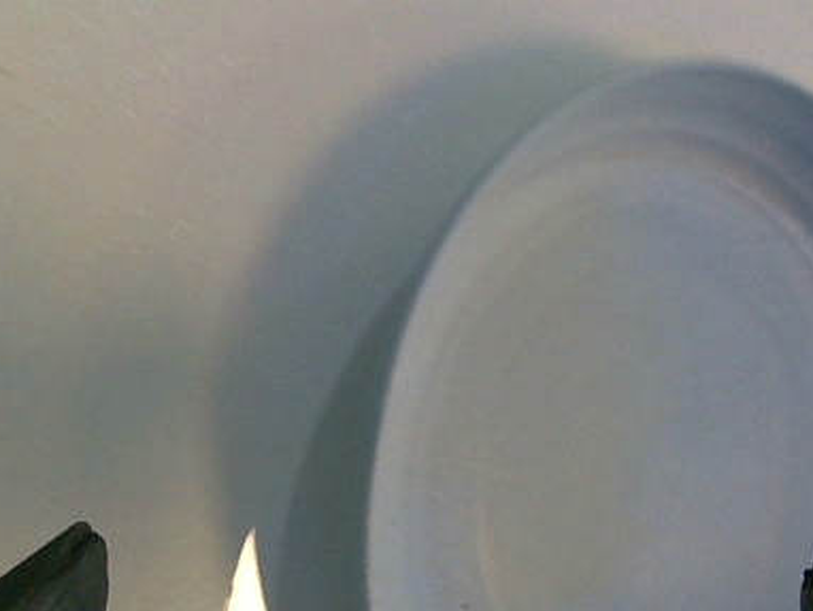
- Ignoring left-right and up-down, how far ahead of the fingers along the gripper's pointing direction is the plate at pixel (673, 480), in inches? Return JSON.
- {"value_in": 4.0}
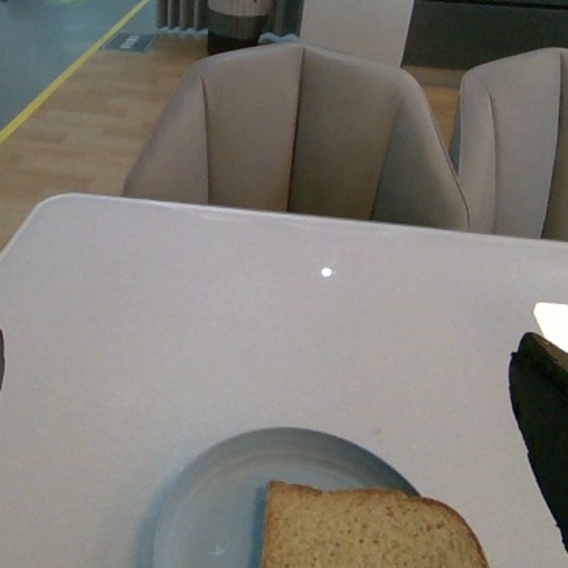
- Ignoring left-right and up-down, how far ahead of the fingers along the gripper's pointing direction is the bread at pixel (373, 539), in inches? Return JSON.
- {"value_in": 6.4}
